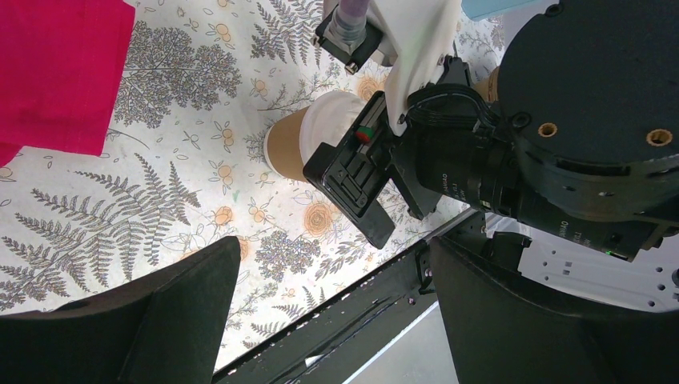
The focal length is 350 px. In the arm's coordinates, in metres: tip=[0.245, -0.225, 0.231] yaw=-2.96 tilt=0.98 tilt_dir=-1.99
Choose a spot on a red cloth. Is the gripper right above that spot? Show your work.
Red cloth: pixel (64, 36)
Where the gripper would land: (185, 193)
Gap right in the picture ~ -0.080 m
Gap up in the picture ~ 0.118 m
Picture right, in the arm's axes = (cos(yaw), sin(yaw)) = (cos(-2.96), sin(-2.96)) = (-0.984, -0.181)
Picture up, in the arm's axes = (-sin(yaw), cos(yaw)) = (0.181, -0.984)
Move = gap right * picture right + gap up * picture up = -0.080 * (-0.984, -0.181) + 0.118 * (0.181, -0.984) = (0.100, -0.102) m
Goal = tip + move = (0.245, -0.225) + (0.100, -0.102) = (0.345, -0.327) m
Distance to move = sqrt(0.100**2 + (-0.102)**2) = 0.143 m
Lined up (within 0.02 m)? 0.143 >= 0.02, so no
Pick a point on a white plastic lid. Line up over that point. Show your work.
White plastic lid: pixel (331, 115)
Where the gripper would land: (185, 193)
Gap right in the picture ~ 0.089 m
Gap up in the picture ~ 0.069 m
Picture right, in the arm's axes = (cos(yaw), sin(yaw)) = (cos(-2.96), sin(-2.96)) = (-0.984, -0.181)
Picture up, in the arm's axes = (-sin(yaw), cos(yaw)) = (0.181, -0.984)
Move = gap right * picture right + gap up * picture up = 0.089 * (-0.984, -0.181) + 0.069 * (0.181, -0.984) = (-0.075, -0.084) m
Goal = tip + move = (0.245, -0.225) + (-0.075, -0.084) = (0.170, -0.309) m
Distance to move = sqrt((-0.075)**2 + (-0.084)**2) = 0.113 m
Already lined up (within 0.02 m)? 0.113 >= 0.02, so no
